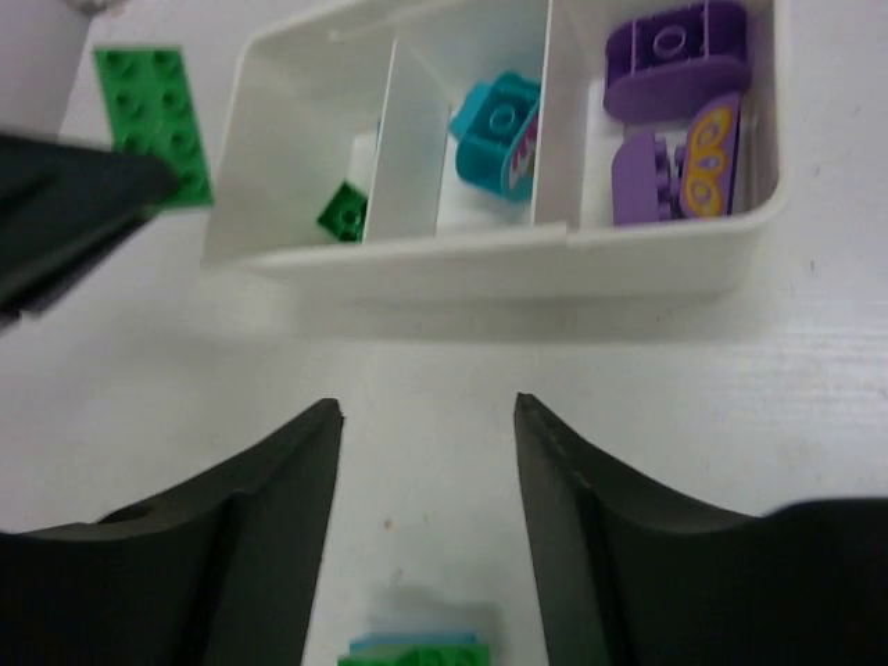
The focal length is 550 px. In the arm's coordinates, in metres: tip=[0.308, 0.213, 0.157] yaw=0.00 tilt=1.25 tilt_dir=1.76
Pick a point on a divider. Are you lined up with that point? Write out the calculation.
Divider: pixel (405, 190)
Spot straight below the gripper: (574, 455)
Offset right in the picture: about -0.065 m
Offset up in the picture: about 0.139 m
Picture right, in the arm's axes = (cos(yaw), sin(yaw)) = (cos(0.00), sin(0.00)) = (1.000, 0.000)
Picture up, in the arm's axes = (-sin(yaw), cos(yaw)) = (0.000, 1.000)
Move = offset right * picture right + offset up * picture up = -0.065 * (1.000, 0.000) + 0.139 * (0.000, 1.000) = (-0.065, 0.139) m
New position = tip + move = (0.308, 0.213) + (-0.065, 0.139) = (0.243, 0.352) m
Length of the move = sqrt((-0.065)^2 + 0.139^2) = 0.153 m
Lined up (within 0.02 m)? 0.153 >= 0.02, so no
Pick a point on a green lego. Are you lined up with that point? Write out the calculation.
Green lego: pixel (153, 118)
Spot straight below the gripper: (574, 455)
Offset right in the picture: about -0.105 m
Offset up in the picture: about 0.119 m
Picture right, in the arm's axes = (cos(yaw), sin(yaw)) = (cos(0.00), sin(0.00)) = (1.000, 0.000)
Picture up, in the arm's axes = (-sin(yaw), cos(yaw)) = (0.000, 1.000)
Move = offset right * picture right + offset up * picture up = -0.105 * (1.000, 0.000) + 0.119 * (0.000, 1.000) = (-0.105, 0.119) m
New position = tip + move = (0.308, 0.213) + (-0.105, 0.119) = (0.203, 0.332) m
Length of the move = sqrt((-0.105)^2 + 0.119^2) = 0.159 m
Lined up (within 0.02 m)? 0.159 >= 0.02, so no
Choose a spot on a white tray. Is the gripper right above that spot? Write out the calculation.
White tray: pixel (398, 63)
Spot straight below the gripper: (574, 455)
Offset right in the picture: about -0.054 m
Offset up in the picture: about 0.199 m
Picture right, in the arm's axes = (cos(yaw), sin(yaw)) = (cos(0.00), sin(0.00)) = (1.000, 0.000)
Picture up, in the arm's axes = (-sin(yaw), cos(yaw)) = (0.000, 1.000)
Move = offset right * picture right + offset up * picture up = -0.054 * (1.000, 0.000) + 0.199 * (0.000, 1.000) = (-0.054, 0.199) m
New position = tip + move = (0.308, 0.213) + (-0.054, 0.199) = (0.254, 0.412) m
Length of the move = sqrt((-0.054)^2 + 0.199^2) = 0.206 m
Lined up (within 0.02 m)? 0.206 >= 0.02, so no
